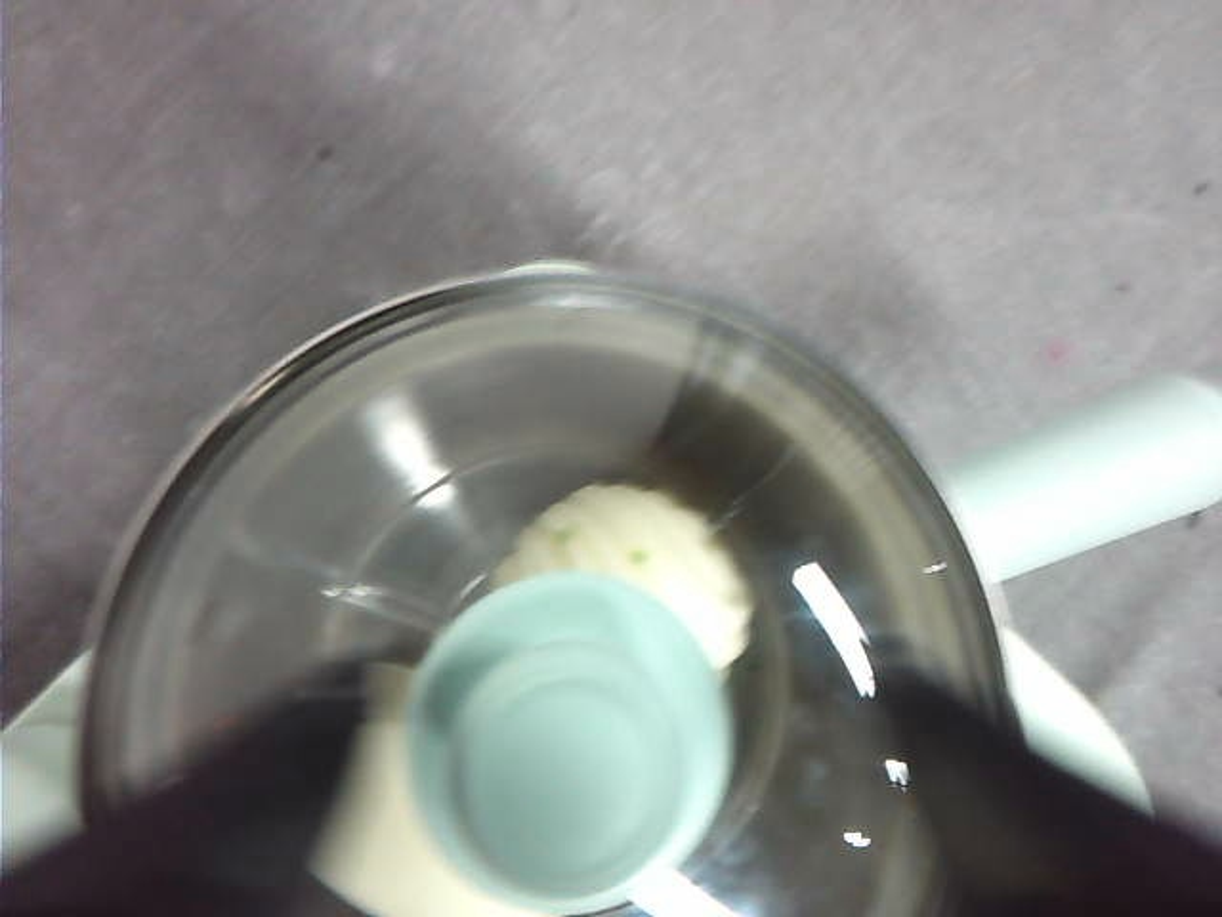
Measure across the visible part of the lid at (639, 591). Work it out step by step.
Actual size ≈ 14.9 cm
Edges: (106, 589), (983, 593)
Apparent size = √((983 - 106)² + (593 - 589)²) = 877 px
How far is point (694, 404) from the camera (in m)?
0.16
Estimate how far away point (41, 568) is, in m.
0.28
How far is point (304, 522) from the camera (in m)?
0.15
